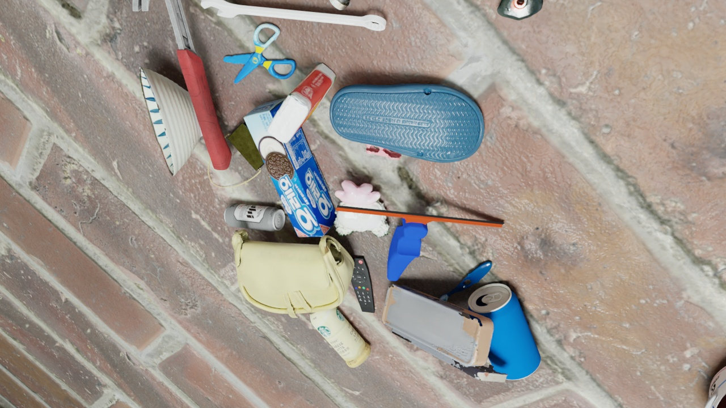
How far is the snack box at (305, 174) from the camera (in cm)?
83.7
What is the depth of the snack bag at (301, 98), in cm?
73.1
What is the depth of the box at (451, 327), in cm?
84.4
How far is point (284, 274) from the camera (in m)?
0.861
